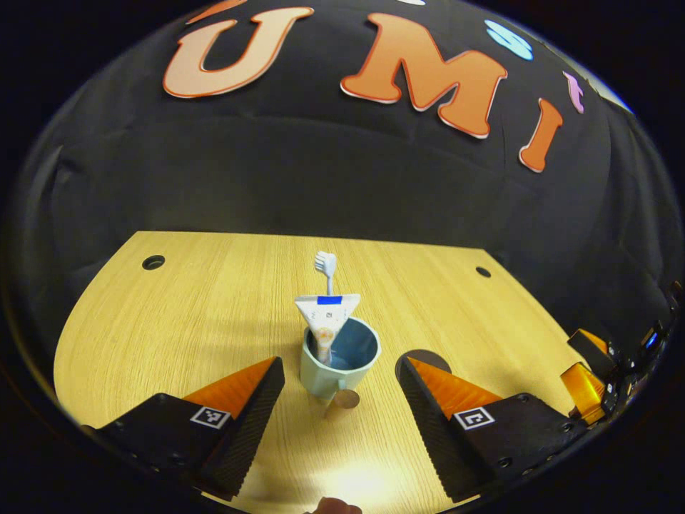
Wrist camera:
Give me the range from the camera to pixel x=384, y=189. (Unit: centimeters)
50.9
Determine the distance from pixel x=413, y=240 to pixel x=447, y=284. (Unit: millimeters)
185
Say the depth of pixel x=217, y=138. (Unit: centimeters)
37.2
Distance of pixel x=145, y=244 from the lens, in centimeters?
43.5
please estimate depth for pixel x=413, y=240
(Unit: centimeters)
64.4
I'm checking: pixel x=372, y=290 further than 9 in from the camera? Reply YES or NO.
YES
